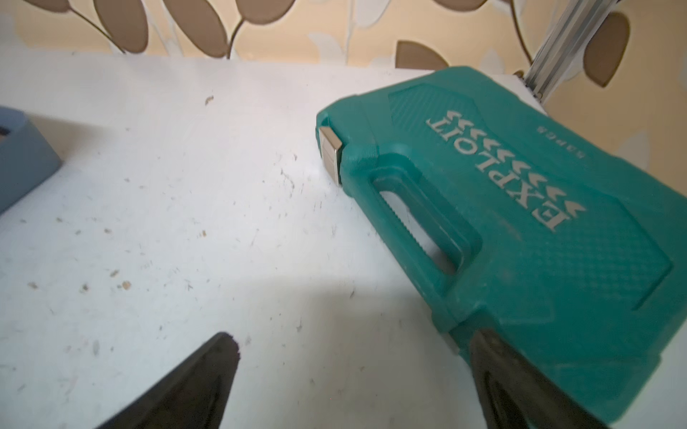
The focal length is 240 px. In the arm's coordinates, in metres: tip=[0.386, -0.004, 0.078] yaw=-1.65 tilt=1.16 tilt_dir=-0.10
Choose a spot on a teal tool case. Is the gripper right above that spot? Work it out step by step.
Teal tool case: at (559, 230)
Going straight down, the gripper lands at: (345, 374)
Gap right in the image ≈ 0.127 m
Gap up in the image ≈ 0.063 m
Image right, in the arm's axes = (cos(yaw), sin(yaw)) = (cos(-1.65), sin(-1.65)) = (-0.079, -0.997)
Image up, in the arm's axes = (-sin(yaw), cos(yaw)) = (0.997, -0.079)
Move = gap right × image right + gap up × image up = 0.127 × (-0.079, -0.997) + 0.063 × (0.997, -0.079) = (0.053, -0.132) m
New position = tip + move = (0.386, -0.004) + (0.053, -0.132) = (0.439, -0.136) m
Distance to move = √(0.053² + (-0.132)²) = 0.142 m
Lined up (within 0.02 m)? 0.142 ≥ 0.02, so no
